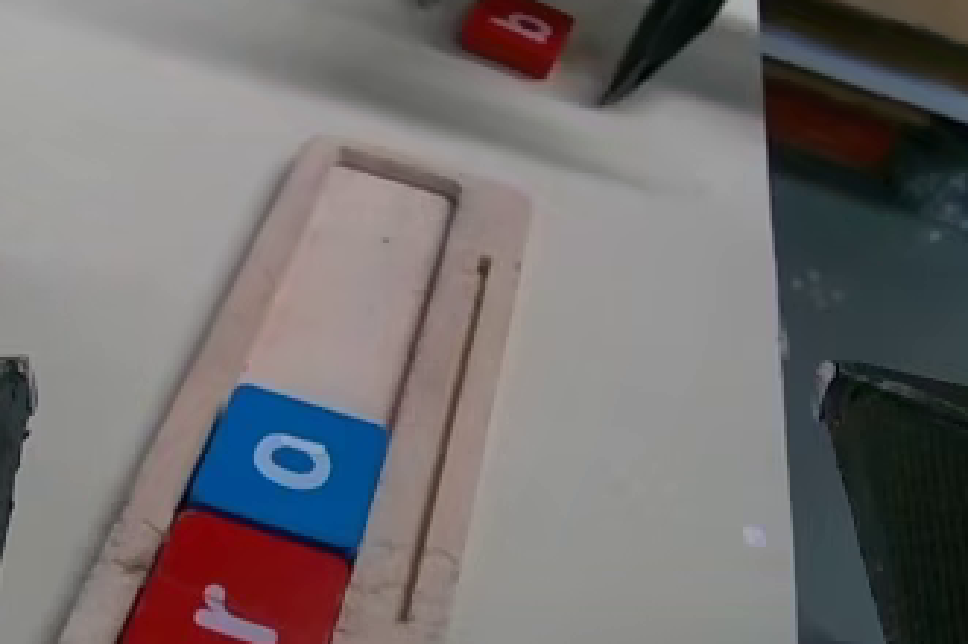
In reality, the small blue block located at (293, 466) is 0.032 meters wide.
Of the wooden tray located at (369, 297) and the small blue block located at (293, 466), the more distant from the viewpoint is the wooden tray.
